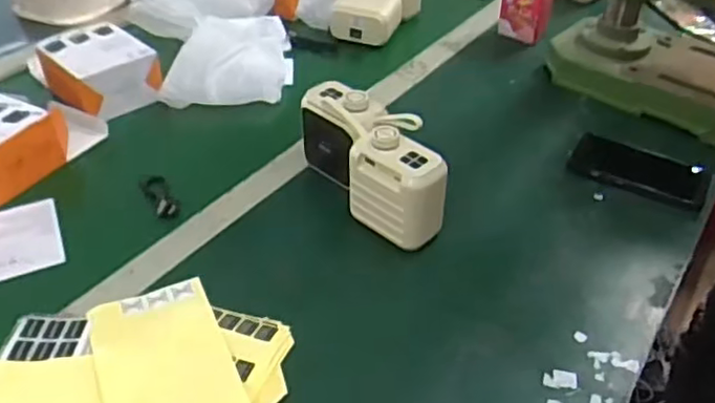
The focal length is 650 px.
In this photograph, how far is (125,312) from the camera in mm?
559

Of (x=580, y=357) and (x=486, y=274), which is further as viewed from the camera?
(x=486, y=274)

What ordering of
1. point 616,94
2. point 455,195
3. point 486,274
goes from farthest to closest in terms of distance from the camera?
point 616,94, point 455,195, point 486,274

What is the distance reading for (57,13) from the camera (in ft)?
3.229

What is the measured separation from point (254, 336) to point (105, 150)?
40.3cm

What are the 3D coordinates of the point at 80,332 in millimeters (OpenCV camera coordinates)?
(-224, 106, 542)

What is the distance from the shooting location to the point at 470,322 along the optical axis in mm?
559

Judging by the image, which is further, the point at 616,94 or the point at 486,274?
the point at 616,94

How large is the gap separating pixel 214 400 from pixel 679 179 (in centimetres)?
58.3

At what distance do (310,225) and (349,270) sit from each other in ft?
0.236

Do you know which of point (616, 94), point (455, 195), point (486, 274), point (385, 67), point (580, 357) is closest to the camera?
point (580, 357)

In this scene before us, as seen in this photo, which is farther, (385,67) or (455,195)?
(385,67)

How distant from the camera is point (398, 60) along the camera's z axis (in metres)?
0.939

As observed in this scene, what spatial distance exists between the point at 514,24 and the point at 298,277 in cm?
55.1

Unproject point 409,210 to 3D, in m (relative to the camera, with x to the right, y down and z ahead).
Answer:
(0.047, 0.008, 0.584)

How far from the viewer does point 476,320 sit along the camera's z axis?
0.562 metres

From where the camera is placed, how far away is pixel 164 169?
86.5 cm

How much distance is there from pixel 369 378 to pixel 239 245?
0.201m

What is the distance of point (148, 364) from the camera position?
51.4 cm

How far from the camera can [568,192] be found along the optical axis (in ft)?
2.256

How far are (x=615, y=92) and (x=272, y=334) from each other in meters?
0.537

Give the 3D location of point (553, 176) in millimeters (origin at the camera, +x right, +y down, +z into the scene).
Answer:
(217, -27, 709)

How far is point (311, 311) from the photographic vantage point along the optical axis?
578 mm
